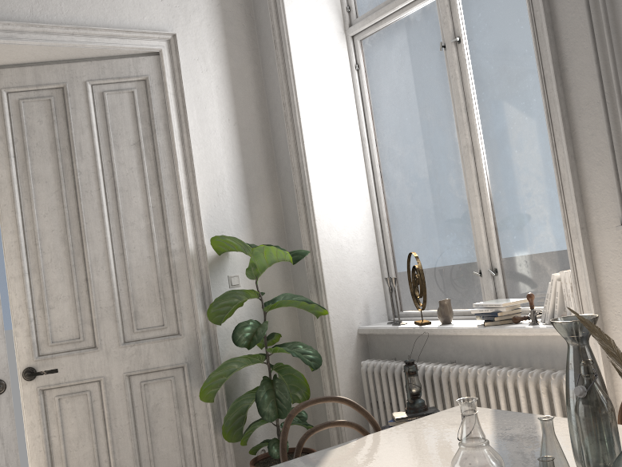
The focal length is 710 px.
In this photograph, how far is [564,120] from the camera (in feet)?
9.28

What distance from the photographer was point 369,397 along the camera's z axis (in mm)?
4300

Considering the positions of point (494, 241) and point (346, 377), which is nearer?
point (494, 241)

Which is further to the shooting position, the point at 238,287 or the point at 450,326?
the point at 238,287

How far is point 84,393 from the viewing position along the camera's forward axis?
4.17 meters

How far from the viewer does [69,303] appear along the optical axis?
13.8ft

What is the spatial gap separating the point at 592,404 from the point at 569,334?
203 mm

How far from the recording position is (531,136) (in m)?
3.62

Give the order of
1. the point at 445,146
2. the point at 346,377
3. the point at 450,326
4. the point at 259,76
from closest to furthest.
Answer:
1. the point at 450,326
2. the point at 445,146
3. the point at 346,377
4. the point at 259,76

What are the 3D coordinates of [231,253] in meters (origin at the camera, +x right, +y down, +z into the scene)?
(-0.50, 0.13, 4.47)

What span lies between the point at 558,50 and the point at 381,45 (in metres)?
1.80

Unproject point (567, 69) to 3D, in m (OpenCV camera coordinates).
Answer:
(1.03, -0.66, 2.83)

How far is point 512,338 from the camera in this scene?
3556 millimetres

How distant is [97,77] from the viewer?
4289 millimetres

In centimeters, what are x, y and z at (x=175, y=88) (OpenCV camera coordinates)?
(-84, -90, 438)

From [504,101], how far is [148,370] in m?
2.55

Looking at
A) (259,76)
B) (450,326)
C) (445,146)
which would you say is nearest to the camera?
(450,326)

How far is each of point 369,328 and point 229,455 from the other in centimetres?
114

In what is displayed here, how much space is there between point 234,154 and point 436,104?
1.32 metres

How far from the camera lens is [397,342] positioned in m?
4.30

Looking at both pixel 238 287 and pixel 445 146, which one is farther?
pixel 238 287

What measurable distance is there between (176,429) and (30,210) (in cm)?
157

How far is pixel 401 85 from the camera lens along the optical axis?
4.39 metres
